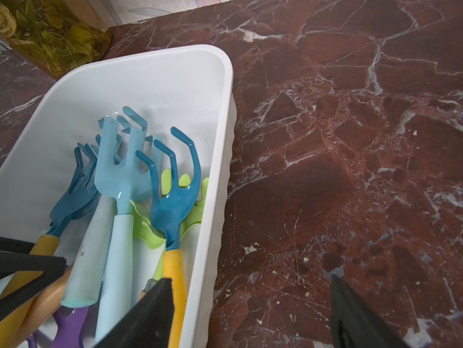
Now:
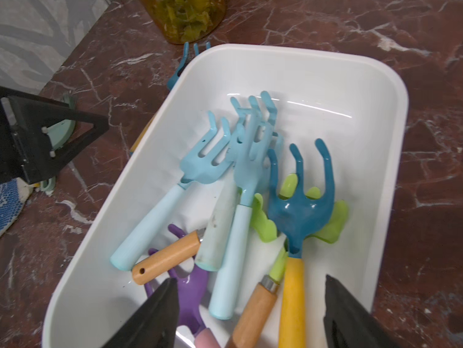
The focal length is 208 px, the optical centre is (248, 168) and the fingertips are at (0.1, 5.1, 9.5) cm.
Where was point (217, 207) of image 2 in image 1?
[87, 233]
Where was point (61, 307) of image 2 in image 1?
out of view
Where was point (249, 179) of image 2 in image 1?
[121, 186]
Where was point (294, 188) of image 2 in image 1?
[170, 183]
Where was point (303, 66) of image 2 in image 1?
[160, 68]
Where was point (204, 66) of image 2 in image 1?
[66, 92]
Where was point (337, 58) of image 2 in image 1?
[179, 51]
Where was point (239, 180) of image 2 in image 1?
[107, 190]
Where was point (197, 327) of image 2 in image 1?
out of view
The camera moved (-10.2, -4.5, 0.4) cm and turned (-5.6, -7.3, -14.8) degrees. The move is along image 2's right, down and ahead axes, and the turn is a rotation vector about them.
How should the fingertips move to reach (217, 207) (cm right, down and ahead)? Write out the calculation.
Match in image 1: (87, 233)
Lens distortion: small
Corrected for the turn = (87, 233) rotated by (5.6, 7.3, 14.8) degrees = (120, 172)
Shift in x = 120 − 217 = -97 px
Pixels from centre = 120 − 248 = -128 px
Depth = (focal length × move right − pixels from centre × move ahead) ÷ shift = (208 × (-10.2) − (-128) × 0.4) ÷ (-97) = (-2121.6 − (-51.2)) ÷ (-97) = -2070.4 ÷ (-97) = 21.3 cm
Right of the camera ≈ -3.2 cm
Down from the camera ≈ 3.8 cm
Offset = (right, down, depth) − fingertips = (-3.2, 3.8, 21.3) − (0.1, 5.1, 9.5) = (-3.3, -1.3, 11.8) cm
Between the fingers? no
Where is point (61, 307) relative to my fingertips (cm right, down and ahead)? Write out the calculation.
Match in image 1: out of view, so can't triangulate
Depth by eye ≈ 18.9 cm
Right of the camera ≈ -17.1 cm
Down from the camera ≈ 11.8 cm
Offset = (right, down, depth) − fingertips = (-17.1, 11.8, 18.9) − (0.1, 5.1, 9.5) = (-17.2, 6.7, 9.4) cm
Between the fingers? no
